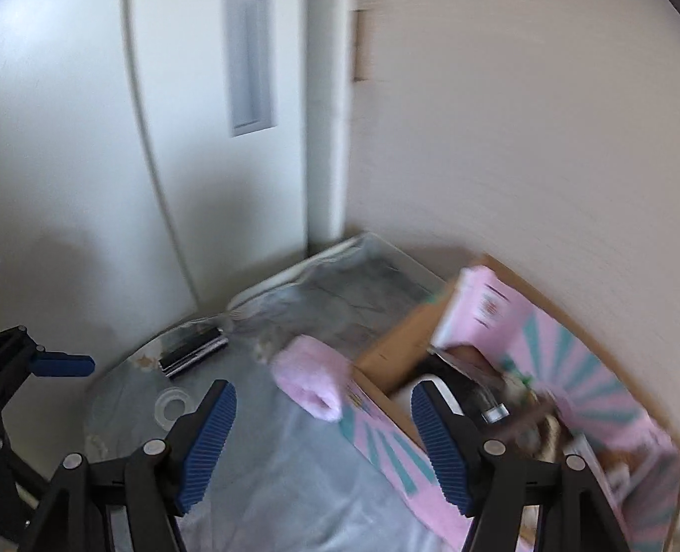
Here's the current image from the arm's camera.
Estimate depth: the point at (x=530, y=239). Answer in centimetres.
Roughly 20.6 centimetres.
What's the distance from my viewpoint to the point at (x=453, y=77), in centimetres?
The depth is 19.2 centimetres.
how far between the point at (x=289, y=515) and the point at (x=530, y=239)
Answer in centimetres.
Roughly 28.0 centimetres in a straight line.
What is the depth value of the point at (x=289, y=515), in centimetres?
Looks like 17.3 centimetres.
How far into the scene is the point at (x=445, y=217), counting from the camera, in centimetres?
The point at (x=445, y=217) sits about 26.0 centimetres away.
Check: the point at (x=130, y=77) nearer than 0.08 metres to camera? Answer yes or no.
no
